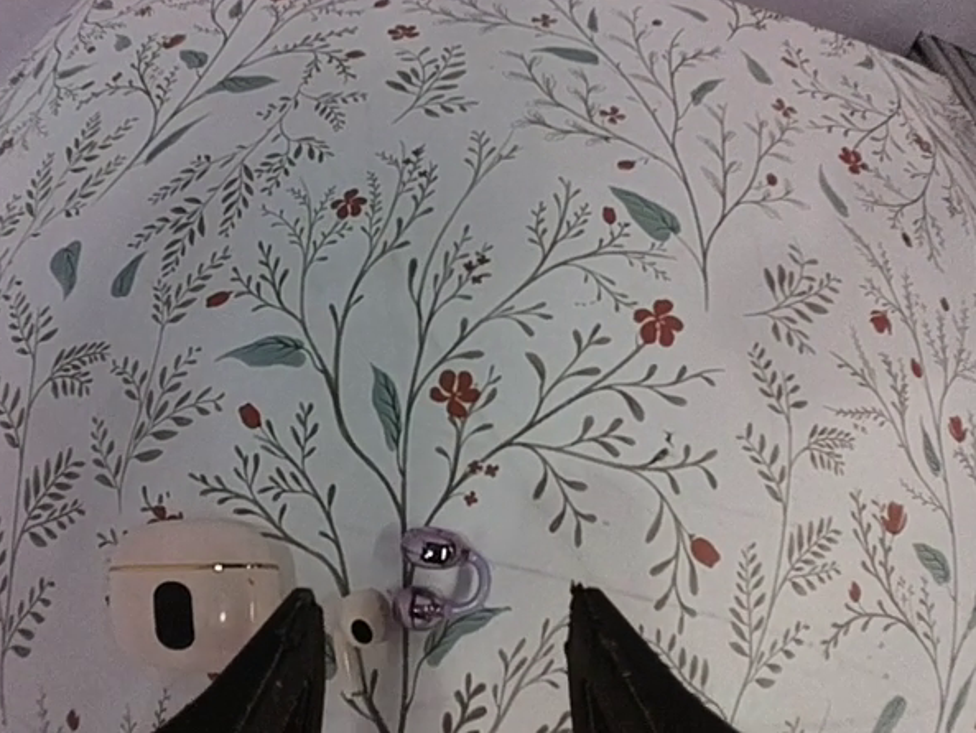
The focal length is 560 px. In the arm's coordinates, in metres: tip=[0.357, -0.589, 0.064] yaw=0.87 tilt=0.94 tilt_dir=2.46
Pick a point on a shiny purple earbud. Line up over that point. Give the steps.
Shiny purple earbud: pixel (428, 547)
Spot straight below the gripper: (453, 613)
Gap right in the image ≈ -0.006 m
Gap up in the image ≈ 0.018 m
Image right, in the arm's axes = (cos(yaw), sin(yaw)) = (cos(0.87), sin(0.87)) = (0.645, 0.764)
Image up, in the arm's axes = (-sin(yaw), cos(yaw)) = (-0.764, 0.645)
Move = gap right × image right + gap up × image up = -0.006 × (0.645, 0.764) + 0.018 × (-0.764, 0.645) = (-0.018, 0.007) m
Goal = tip + move = (0.357, -0.589) + (-0.018, 0.007) = (0.339, -0.582) m
Length of the move = √((-0.018)² + 0.007²) = 0.019 m
Already lined up (within 0.02 m)? 0.019 < 0.02, so yes
